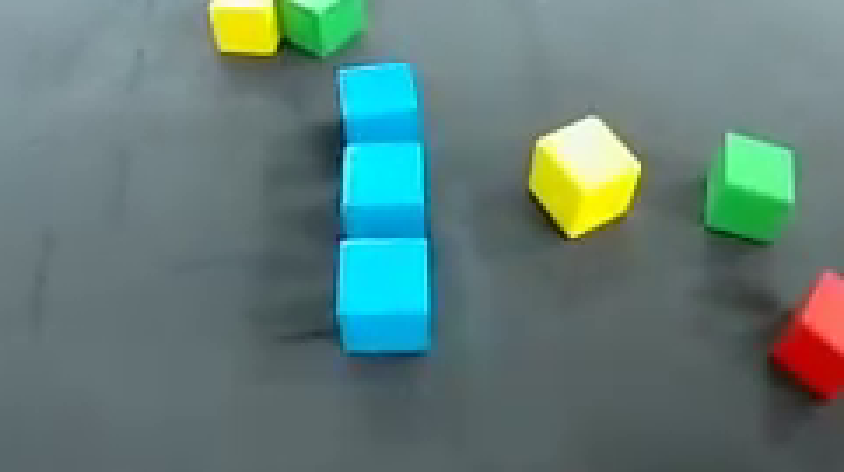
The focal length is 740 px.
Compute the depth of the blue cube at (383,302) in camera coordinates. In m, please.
0.243

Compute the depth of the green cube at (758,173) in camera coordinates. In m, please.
0.260

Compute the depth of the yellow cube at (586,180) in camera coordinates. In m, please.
0.262

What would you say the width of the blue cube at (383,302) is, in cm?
3.0

